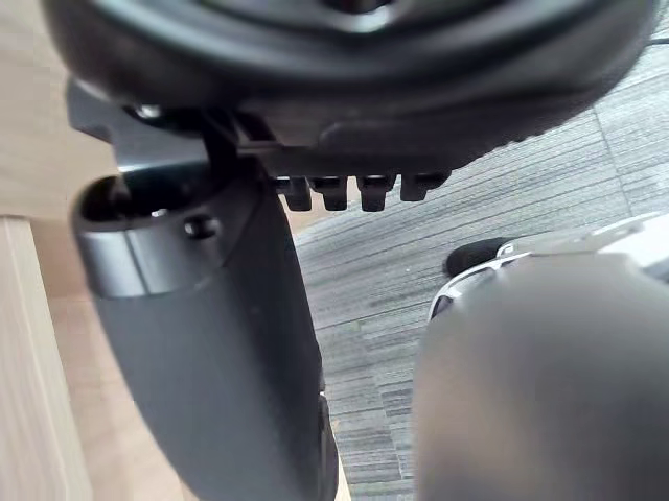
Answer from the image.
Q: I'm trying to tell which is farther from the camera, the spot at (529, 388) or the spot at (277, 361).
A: The spot at (529, 388).
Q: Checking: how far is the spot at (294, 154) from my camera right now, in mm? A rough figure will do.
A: 62 mm.
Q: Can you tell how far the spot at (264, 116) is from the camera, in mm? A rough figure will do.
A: 49 mm.
